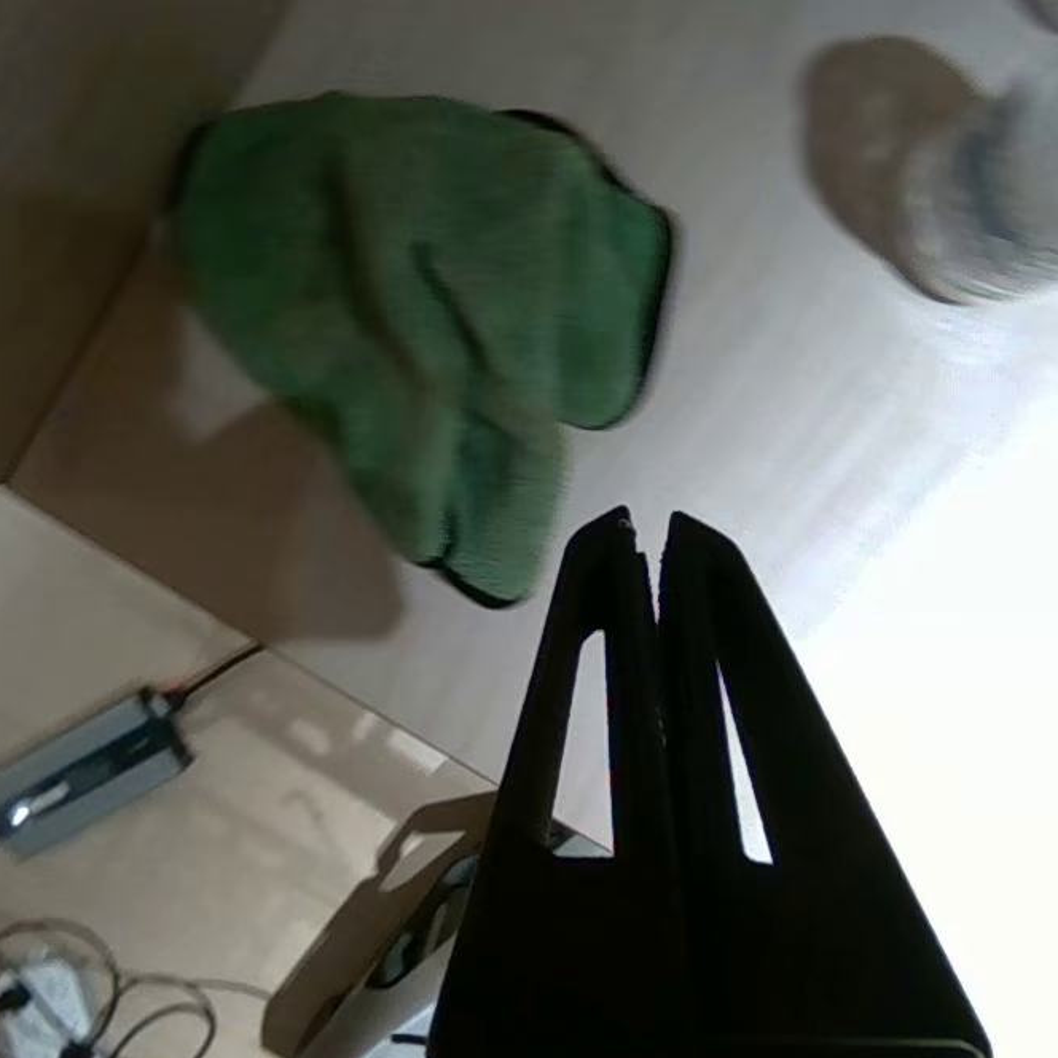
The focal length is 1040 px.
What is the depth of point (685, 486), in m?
0.385
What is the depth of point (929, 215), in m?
0.343
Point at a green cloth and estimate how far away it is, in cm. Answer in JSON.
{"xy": [421, 249], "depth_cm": 27.7}
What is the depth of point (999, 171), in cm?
29.2
